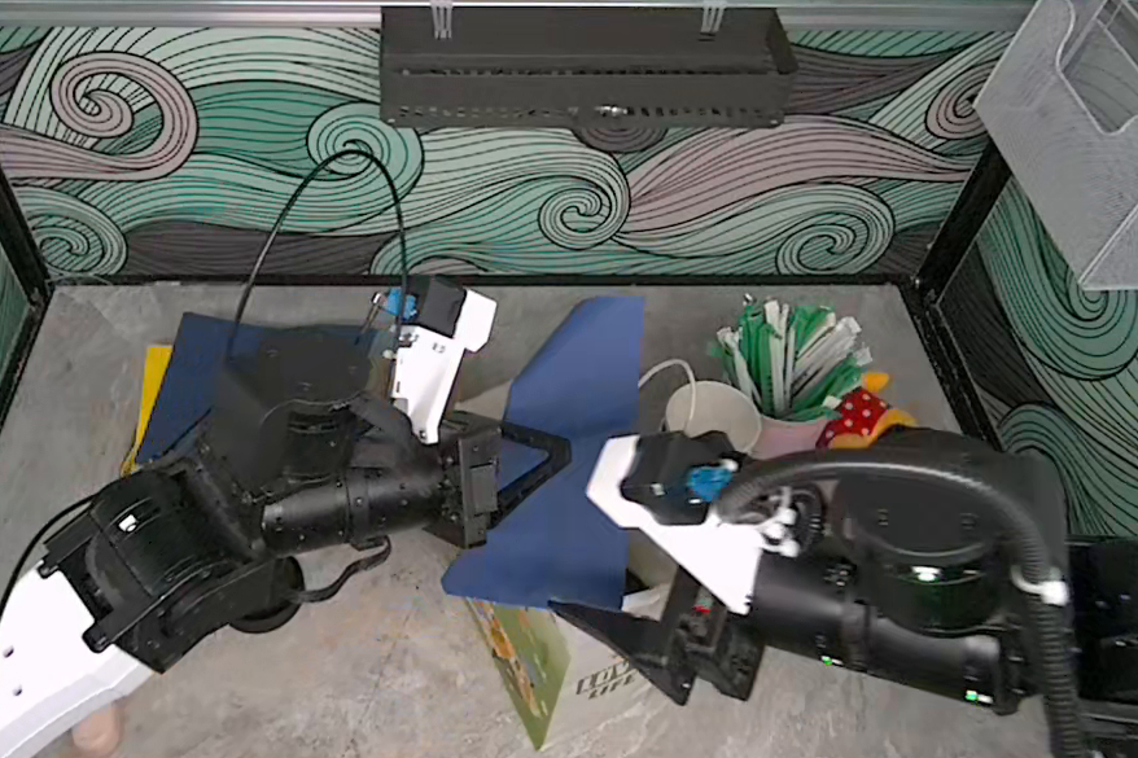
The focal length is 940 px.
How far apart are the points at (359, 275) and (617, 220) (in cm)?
34.8
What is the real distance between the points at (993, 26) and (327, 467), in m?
0.91
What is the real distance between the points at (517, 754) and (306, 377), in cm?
56.3
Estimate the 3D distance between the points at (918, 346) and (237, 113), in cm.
88.1
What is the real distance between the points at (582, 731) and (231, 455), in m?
0.56
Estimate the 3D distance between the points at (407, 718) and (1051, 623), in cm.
63.6
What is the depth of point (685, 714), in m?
0.88
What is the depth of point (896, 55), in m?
1.03
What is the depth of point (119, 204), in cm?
118.0
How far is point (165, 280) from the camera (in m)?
1.27
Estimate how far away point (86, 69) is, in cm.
104.2
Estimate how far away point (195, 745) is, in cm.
85.7
